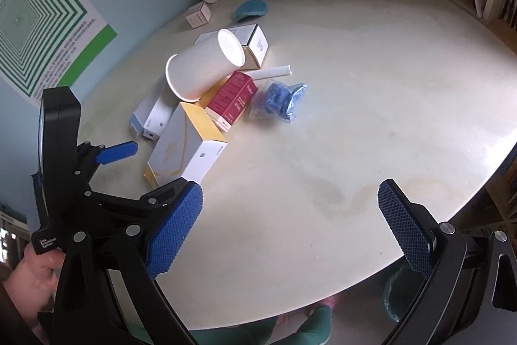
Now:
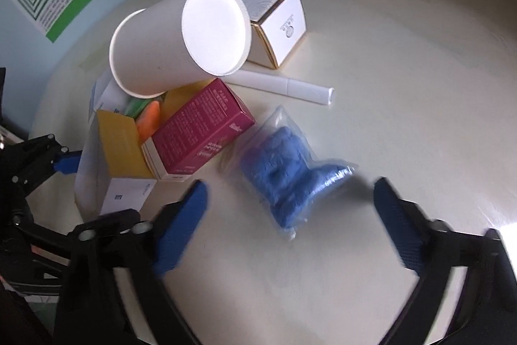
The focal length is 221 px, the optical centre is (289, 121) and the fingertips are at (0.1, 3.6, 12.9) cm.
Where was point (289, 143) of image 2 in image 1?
[278, 85]
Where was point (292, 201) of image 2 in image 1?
[286, 103]
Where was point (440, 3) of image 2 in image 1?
[344, 4]
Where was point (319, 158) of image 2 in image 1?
[292, 85]
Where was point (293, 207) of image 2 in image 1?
[288, 105]
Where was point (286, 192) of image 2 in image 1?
[283, 102]
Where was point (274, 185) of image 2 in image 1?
[277, 102]
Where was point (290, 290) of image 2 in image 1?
[304, 159]
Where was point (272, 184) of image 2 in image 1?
[276, 102]
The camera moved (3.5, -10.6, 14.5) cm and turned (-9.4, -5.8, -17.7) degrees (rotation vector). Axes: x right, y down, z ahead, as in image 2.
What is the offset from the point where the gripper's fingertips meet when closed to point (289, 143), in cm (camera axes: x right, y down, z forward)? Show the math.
In image 1: (278, 85)
Lens distortion: small
With the camera's turn undone = (278, 85) rotated by (9.4, 5.8, 17.7) degrees = (318, 49)
Disparity in y = 49 − 143 = -94 px
Pixels from centre = 49 − 121 = -72 px
Depth = (focal length × move down − pixels from centre × move ahead) / disparity = (221 × (-10.6) − (-72) × 14.5) / (-94) = (-2342.6 − (-1044)) / (-94) = -1298.6 / (-94) = 13.8 cm
Right of the camera = (x − centre x) × depth / focal length = (289 − 289) × 13.8 / 221 = 0.0 cm
Down from the camera = (y − centre y) × depth / focal length = (143 − 121) × 13.8 / 221 = 1.4 cm
Offset = (right, down, depth) − fingertips = (0.0, 1.4, 13.8) − (0.1, 3.6, 12.9) = (-0.1, -2.2, 0.9) cm
Would closing now pinch that exact spot? no
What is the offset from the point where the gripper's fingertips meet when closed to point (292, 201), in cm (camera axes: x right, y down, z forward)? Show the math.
In image 1: (286, 103)
Lens distortion: small
With the camera's turn undone = (286, 103) rotated by (9.4, 5.8, 17.7) degrees = (320, 69)
Disparity in y = 69 − 201 = -132 px
Pixels from centre = 69 − 121 = -52 px
Depth = (focal length × move down − pixels from centre × move ahead) / disparity = (221 × (-10.6) − (-52) × 14.5) / (-132) = (-2342.6 − (-754)) / (-132) = -1588.6 / (-132) = 12.0 cm
Right of the camera ≈ 0.1 cm
Down from the camera ≈ 4.5 cm
Offset = (right, down, depth) − fingertips = (0.1, 4.5, 12.0) − (0.1, 3.6, 12.9) = (0.0, 0.9, -0.9) cm
Would closing now pinch that exact spot? yes
